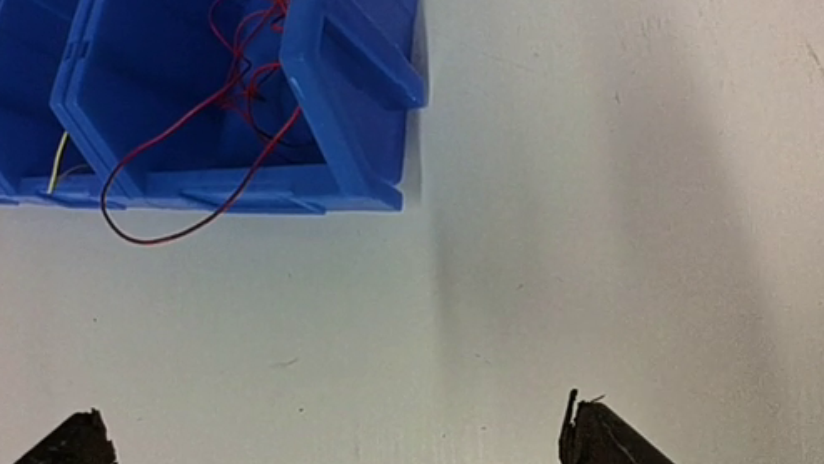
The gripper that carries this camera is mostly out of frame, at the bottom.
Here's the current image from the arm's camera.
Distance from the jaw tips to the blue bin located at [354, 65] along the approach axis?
around 170 millimeters

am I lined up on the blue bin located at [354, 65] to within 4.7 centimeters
yes

